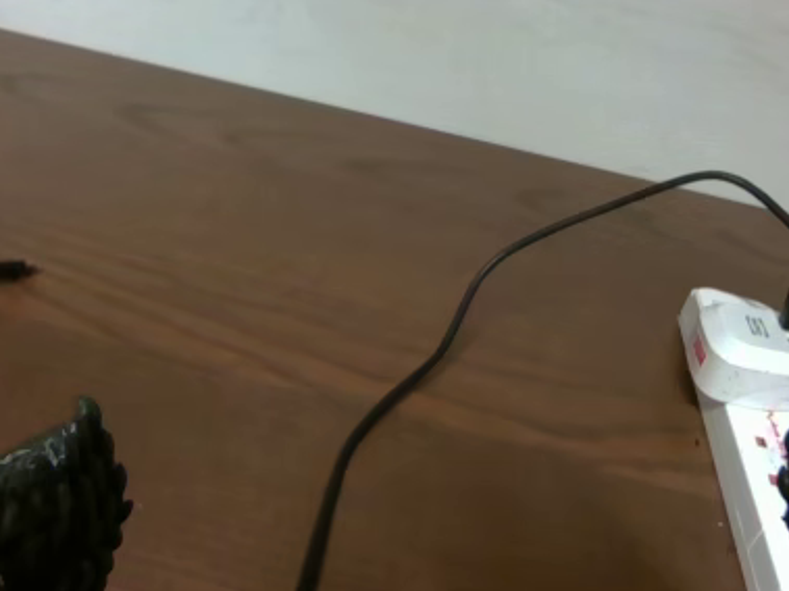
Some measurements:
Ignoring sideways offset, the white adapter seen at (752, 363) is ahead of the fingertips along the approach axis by 19.2 centimetres.
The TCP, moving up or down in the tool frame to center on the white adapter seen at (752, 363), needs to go 12.0 centimetres down.
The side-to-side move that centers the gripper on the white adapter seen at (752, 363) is 14.7 centimetres to the right.
